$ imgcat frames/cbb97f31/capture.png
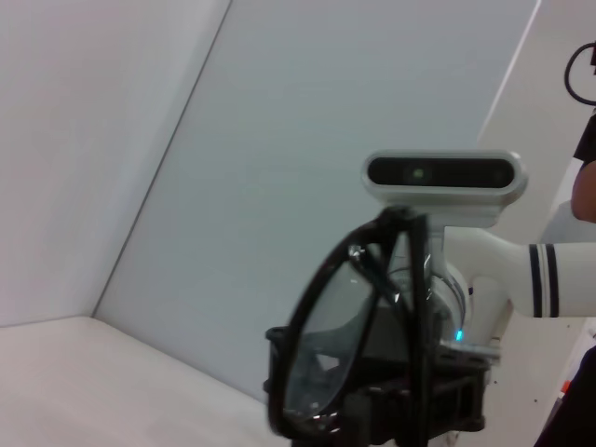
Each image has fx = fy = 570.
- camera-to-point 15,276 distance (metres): 0.597
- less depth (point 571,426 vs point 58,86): point 58,86
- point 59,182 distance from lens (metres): 0.598
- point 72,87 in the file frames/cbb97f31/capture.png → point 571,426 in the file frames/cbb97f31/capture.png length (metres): 0.985
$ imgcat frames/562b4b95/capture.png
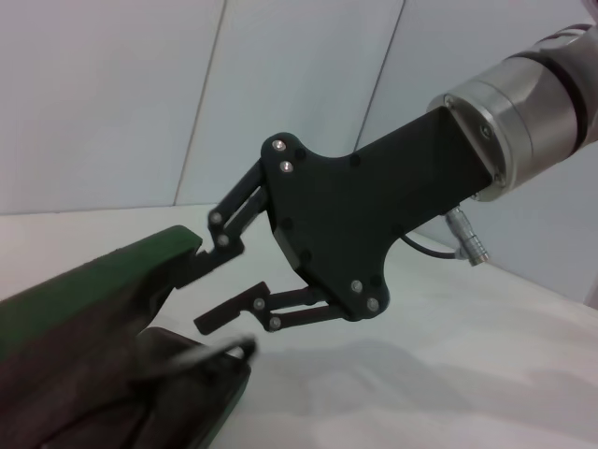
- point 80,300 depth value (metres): 0.198
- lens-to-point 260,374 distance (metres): 0.342
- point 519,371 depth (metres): 0.474
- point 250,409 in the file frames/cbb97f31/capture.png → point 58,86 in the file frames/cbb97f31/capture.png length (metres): 0.437
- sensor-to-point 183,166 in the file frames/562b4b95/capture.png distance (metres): 0.583
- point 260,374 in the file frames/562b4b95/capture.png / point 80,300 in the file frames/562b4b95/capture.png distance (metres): 0.166
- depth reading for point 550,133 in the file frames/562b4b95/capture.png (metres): 0.256
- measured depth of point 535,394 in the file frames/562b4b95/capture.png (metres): 0.442
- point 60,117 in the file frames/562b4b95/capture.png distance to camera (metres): 0.444
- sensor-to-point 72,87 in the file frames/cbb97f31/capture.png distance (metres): 0.555
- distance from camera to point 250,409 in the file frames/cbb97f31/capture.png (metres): 0.717
